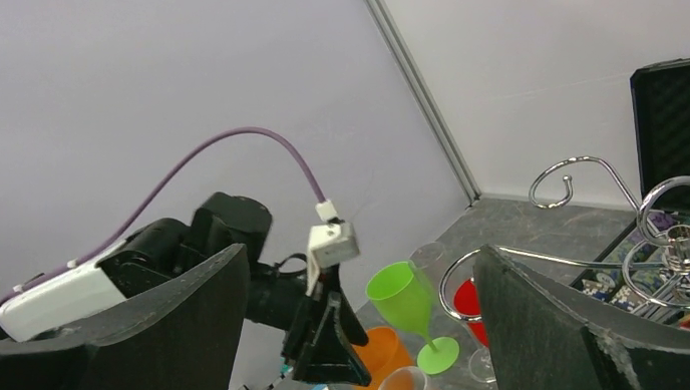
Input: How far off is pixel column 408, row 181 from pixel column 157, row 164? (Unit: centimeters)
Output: About 55.9 centimeters.
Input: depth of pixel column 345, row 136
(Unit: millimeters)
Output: About 985 millimeters.
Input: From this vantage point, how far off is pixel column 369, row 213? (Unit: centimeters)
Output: About 102.7 centimeters.
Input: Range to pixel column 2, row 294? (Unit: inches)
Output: About 29.6 inches.
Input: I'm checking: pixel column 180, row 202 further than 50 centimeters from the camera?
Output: Yep.
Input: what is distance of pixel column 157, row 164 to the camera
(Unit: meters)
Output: About 0.832 meters.
